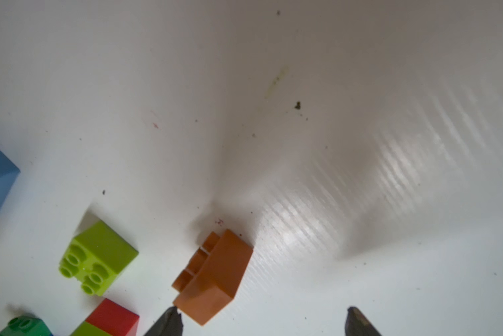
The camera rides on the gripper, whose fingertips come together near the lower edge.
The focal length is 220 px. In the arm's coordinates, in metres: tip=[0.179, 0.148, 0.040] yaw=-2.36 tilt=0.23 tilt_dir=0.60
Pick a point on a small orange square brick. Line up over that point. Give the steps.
Small orange square brick: at (215, 277)
Spot straight below the gripper: (276, 265)
Offset right in the image ~ -0.025 m
Offset up in the image ~ 0.012 m (measured in the arm's xy plane; from this camera angle, the point appears below the landing spot)
Image right, in the arm's axes = (cos(yaw), sin(yaw)) = (cos(-2.36), sin(-2.36)) = (-0.710, -0.704)
Image up, in the arm's axes = (-sin(yaw), cos(yaw)) = (0.704, -0.710)
Move = offset right * image right + offset up * image up = -0.025 * (-0.710, -0.704) + 0.012 * (0.704, -0.710) = (0.026, 0.009) m
New position = tip + move = (0.179, 0.148) + (0.026, 0.009) = (0.205, 0.157) m
Distance to move = sqrt(0.026**2 + 0.009**2) = 0.028 m
Lined up before the move (within 0.02 m)? 0.028 >= 0.02, so no
